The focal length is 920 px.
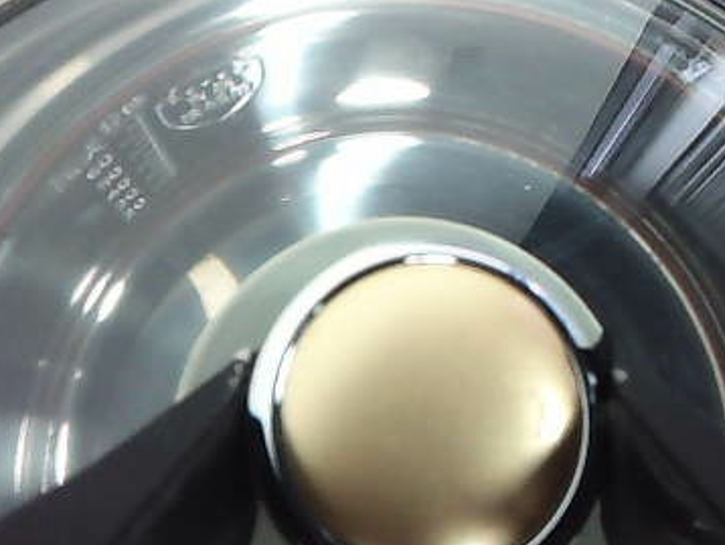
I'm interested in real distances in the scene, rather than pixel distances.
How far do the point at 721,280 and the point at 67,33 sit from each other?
0.136 m

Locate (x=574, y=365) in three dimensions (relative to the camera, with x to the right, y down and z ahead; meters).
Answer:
(0.025, 0.011, 0.110)

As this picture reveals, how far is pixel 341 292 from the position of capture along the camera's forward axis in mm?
111

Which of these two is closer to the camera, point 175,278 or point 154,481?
point 154,481

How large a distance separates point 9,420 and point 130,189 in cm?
5.0

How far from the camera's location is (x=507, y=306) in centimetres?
10.9

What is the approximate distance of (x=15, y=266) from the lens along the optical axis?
0.179 m

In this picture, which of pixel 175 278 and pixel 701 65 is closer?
pixel 701 65

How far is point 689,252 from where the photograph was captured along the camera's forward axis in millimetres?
188

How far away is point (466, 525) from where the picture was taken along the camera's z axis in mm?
104

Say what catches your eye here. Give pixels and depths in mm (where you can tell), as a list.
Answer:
- lid (371, 175)
- knob (428, 418): 107 mm

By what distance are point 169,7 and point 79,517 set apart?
106 mm

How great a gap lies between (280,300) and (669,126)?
92 millimetres

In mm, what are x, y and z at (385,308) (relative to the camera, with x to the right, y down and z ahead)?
(3, 4, 110)

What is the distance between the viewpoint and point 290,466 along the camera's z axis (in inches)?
4.23

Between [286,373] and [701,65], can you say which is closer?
[286,373]

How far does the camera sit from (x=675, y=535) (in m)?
0.093

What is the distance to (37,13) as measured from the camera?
16.3cm
